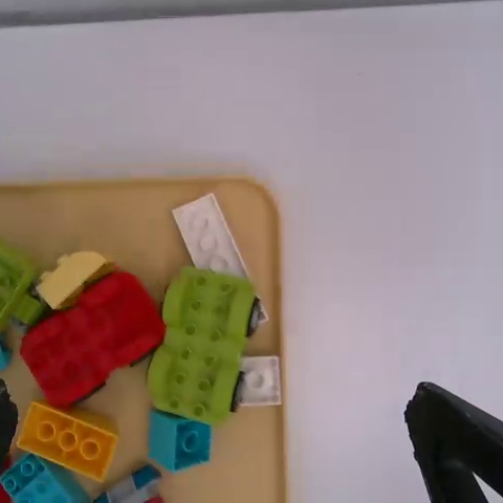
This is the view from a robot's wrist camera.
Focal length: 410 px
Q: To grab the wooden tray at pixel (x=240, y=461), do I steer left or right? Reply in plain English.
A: Relative to the end effector, the wooden tray at pixel (x=240, y=461) falls on the right.
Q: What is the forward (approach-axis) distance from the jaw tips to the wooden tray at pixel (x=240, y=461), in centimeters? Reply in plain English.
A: Along where the gripper points, the separation between its tips and the wooden tray at pixel (x=240, y=461) is 11.9cm.
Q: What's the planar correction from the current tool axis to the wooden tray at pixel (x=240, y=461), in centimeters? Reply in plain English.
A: The alignment correction needed for the wooden tray at pixel (x=240, y=461) in the gripper's own frame is 2.2cm to the right and 17.8cm down.
